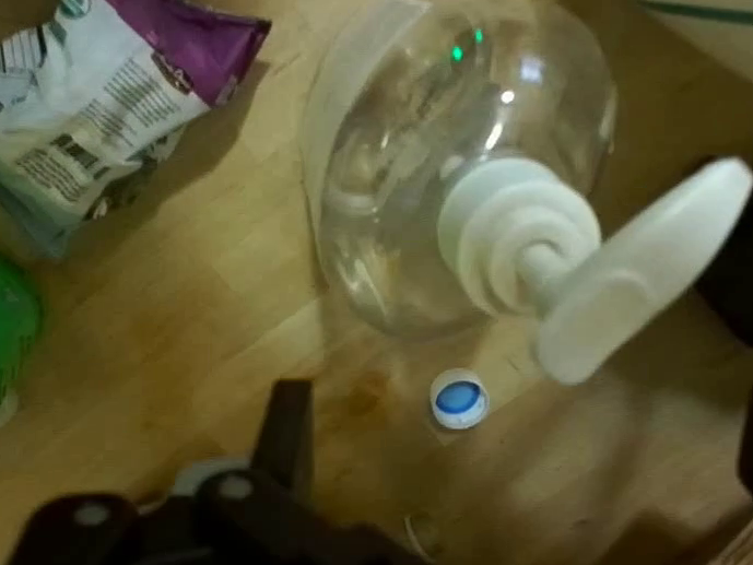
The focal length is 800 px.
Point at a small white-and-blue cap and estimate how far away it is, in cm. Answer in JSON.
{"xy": [460, 400], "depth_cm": 43.7}
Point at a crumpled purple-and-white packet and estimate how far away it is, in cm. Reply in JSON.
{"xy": [94, 89], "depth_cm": 29.2}
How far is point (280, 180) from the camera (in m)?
0.379
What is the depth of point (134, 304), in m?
0.396
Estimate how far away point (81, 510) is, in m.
0.106
